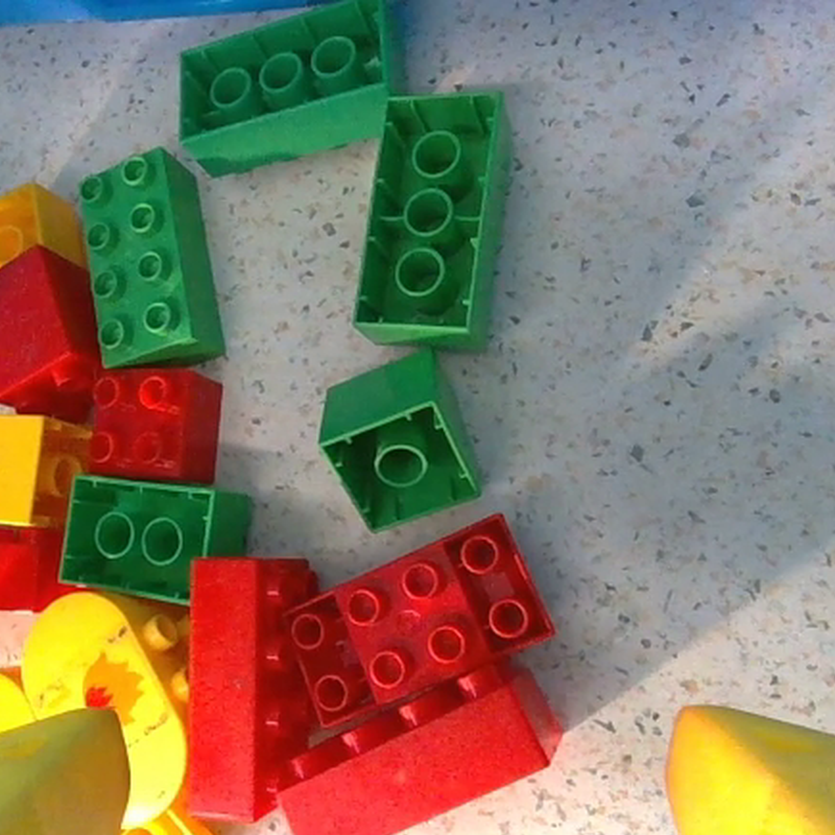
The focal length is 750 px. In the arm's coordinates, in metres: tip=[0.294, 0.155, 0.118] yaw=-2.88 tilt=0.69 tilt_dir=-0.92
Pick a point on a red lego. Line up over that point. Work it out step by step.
Red lego: at (482, 730)
Spot straight below the gripper: (501, 680)
Offset right in the image ≈ -0.004 m
Offset up in the image ≈ -0.010 m
Image right, in the arm's axes = (cos(yaw), sin(yaw)) = (cos(-2.88), sin(-2.88)) = (-0.966, -0.259)
Image up, in the arm's axes = (-sin(yaw), cos(yaw)) = (0.259, -0.966)
Move = offset right * image right + offset up * image up = -0.004 * (-0.966, -0.259) + (-0.010) * (0.259, -0.966) = (0.001, 0.011) m
Goal = tip + move = (0.294, 0.155) + (0.001, 0.011) = (0.295, 0.166) m
Length of the move = sqrt(0.001^2 + 0.011^2) = 0.011 m
Already lined up (within 0.02 m)? 0.011 < 0.02, so yes
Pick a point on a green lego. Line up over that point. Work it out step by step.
Green lego: at (148, 263)
Spot straight below the gripper: (501, 680)
Offset right in the image ≈ -0.101 m
Offset up in the image ≈ 0.116 m
Image right, in the arm's axes = (cos(yaw), sin(yaw)) = (cos(-2.88), sin(-2.88)) = (-0.966, -0.259)
Image up, in the arm's axes = (-sin(yaw), cos(yaw)) = (0.259, -0.966)
Move = offset right * image right + offset up * image up = -0.101 * (-0.966, -0.259) + 0.116 * (0.259, -0.966) = (0.128, -0.086) m
Goal = tip + move = (0.294, 0.155) + (0.128, -0.086) = (0.422, 0.069) m
Length of the move = sqrt(0.128^2 + (-0.086)^2) = 0.154 m
Already lined up (within 0.02 m)? 0.154 >= 0.02, so no
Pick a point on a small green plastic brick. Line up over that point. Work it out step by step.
Small green plastic brick: at (392, 436)
Spot straight below the gripper: (501, 680)
Offset right in the image ≈ -0.027 m
Offset up in the image ≈ 0.058 m
Image right, in the arm's axes = (cos(yaw), sin(yaw)) = (cos(-2.88), sin(-2.88)) = (-0.966, -0.259)
Image up, in the arm's axes = (-sin(yaw), cos(yaw)) = (0.259, -0.966)
Move = offset right * image right + offset up * image up = -0.027 * (-0.966, -0.259) + 0.058 * (0.259, -0.966) = (0.041, -0.049) m
Goal = tip + move = (0.294, 0.155) + (0.041, -0.049) = (0.335, 0.106) m
Length of the move = sqrt(0.041^2 + (-0.049)^2) = 0.064 m
Already lined up (within 0.02 m)? 0.064 >= 0.02, so no
